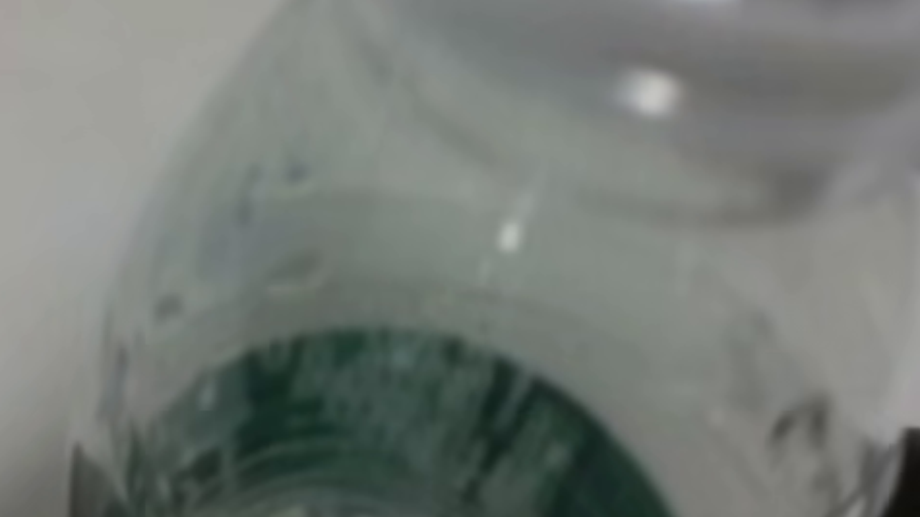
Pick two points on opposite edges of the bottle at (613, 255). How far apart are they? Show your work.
True size ≈ 16.9 cm
Edges: (130, 255), (913, 255)
Size in pixels = 913 − 130 = 783 px
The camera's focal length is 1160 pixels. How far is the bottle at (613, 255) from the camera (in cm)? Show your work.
Distance = focal length × true size ÷ size in pixels = 1160 × 16.9 ÷ 783 = 25.0 cm
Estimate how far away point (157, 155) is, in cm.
24.4
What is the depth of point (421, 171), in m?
0.250
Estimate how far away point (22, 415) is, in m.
0.199
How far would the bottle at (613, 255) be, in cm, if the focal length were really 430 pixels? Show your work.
Distance = focal length × true size ÷ size in pixels = 430 × 16.9 ÷ 783 = 9.3 cm
